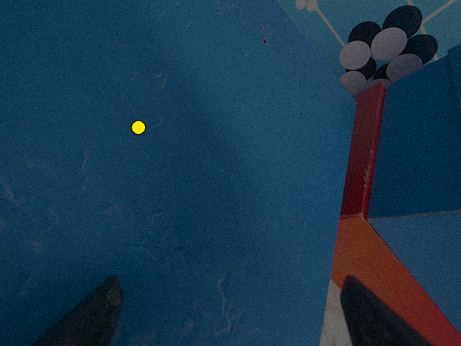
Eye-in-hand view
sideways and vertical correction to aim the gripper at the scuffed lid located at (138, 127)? 5.3 cm left and 4.4 cm up
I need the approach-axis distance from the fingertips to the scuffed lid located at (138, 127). 6.7 cm
